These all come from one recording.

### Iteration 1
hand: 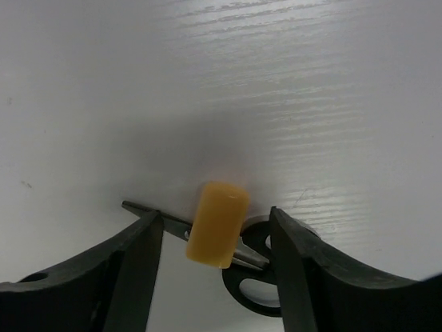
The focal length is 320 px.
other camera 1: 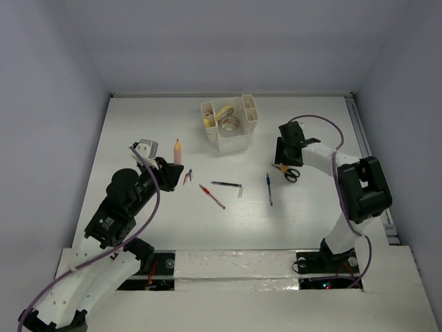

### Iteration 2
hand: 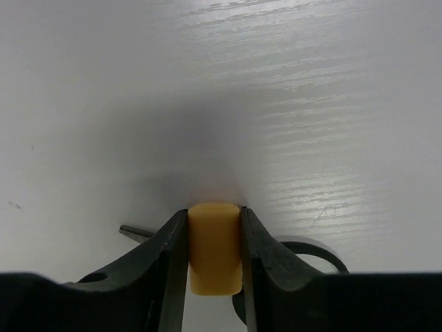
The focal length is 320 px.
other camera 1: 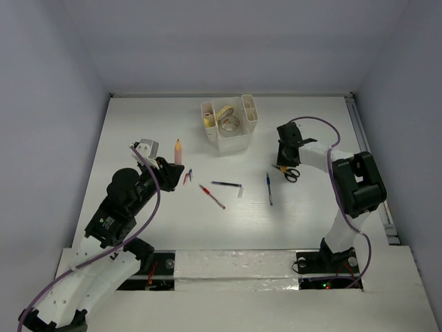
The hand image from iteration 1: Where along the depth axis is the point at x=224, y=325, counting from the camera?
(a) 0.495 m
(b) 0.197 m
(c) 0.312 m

b

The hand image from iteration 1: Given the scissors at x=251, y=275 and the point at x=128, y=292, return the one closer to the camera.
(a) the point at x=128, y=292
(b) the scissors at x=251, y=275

a

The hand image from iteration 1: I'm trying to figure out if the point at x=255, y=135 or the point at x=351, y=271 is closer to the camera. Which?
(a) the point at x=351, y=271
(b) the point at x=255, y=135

a

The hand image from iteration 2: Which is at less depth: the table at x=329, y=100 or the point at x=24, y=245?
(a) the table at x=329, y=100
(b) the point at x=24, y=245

a

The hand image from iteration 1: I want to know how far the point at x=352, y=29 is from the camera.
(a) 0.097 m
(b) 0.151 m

b

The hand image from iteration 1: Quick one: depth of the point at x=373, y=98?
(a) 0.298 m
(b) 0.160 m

b

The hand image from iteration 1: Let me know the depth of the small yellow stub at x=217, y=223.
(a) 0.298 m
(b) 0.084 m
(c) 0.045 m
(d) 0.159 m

d

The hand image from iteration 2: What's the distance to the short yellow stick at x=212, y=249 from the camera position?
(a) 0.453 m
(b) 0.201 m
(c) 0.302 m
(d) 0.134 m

d

